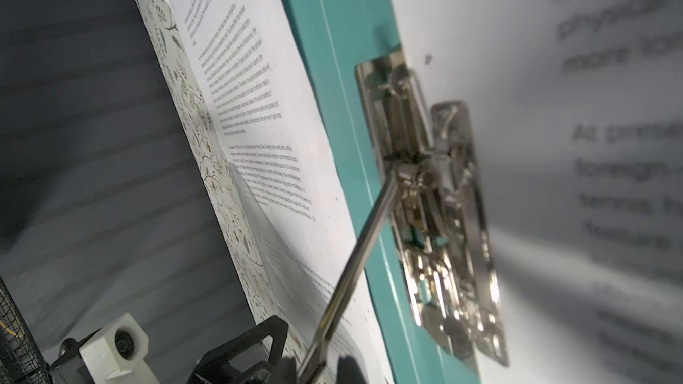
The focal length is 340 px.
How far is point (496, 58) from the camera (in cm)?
6.7
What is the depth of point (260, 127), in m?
0.21
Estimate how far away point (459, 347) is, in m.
0.11
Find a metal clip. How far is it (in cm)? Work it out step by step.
Location: (420, 137)
Edge pixels: (401, 50), (475, 361)
Size in pixels = sqrt((475 - 401)^2 + (361 - 50)^2) = 320 px
True size ≈ 9.1 cm
Distance from the camera = focal length * true size / size in pixels = 340 * 9.1 / 320 = 9.7 cm
